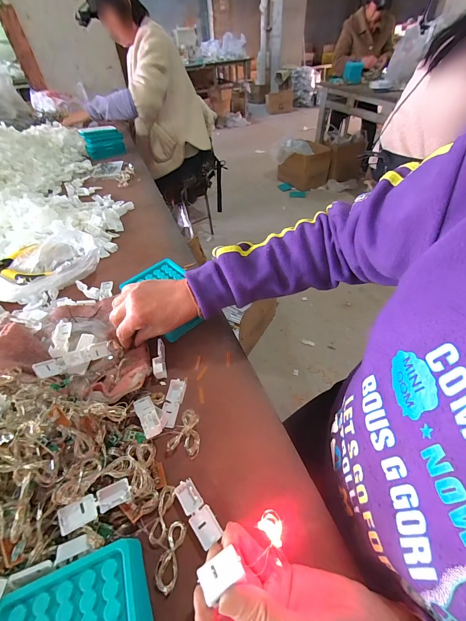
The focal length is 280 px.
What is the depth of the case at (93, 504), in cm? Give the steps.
Endpoints: (58, 525), (131, 488)
Actual size ≈ 7.1 cm
Size in the image = sqrt((131 - 58)^2 + (525 - 488)^2) = 82 px
Depth = focal length * actual size / size in the image = 280 * 7.1 / 82 = 24.2 cm
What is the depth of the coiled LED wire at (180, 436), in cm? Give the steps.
Endpoints: (190, 409), (190, 459)
Actual size ≈ 5.4 cm
Size in the image = 459 - 409 = 50 px
Depth = focal length * actual size / size in the image = 280 * 5.4 / 50 = 30.2 cm
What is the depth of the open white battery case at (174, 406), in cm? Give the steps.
Endpoints: (180, 379), (165, 428)
Actual size ≈ 6.1 cm
Size in the image = sqrt((180 - 165)^2 + (428 - 379)^2) = 51 px
Depth = focal length * actual size / size in the image = 280 * 6.1 / 51 = 33.5 cm
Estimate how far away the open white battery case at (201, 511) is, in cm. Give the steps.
Endpoints: (181, 481), (215, 543)
Actual size ≈ 6.5 cm
Size in the image = sqrt((215 - 181)^2 + (543 - 481)^2) = 71 px
Depth = focal length * actual size / size in the image = 280 * 6.5 / 71 = 25.6 cm
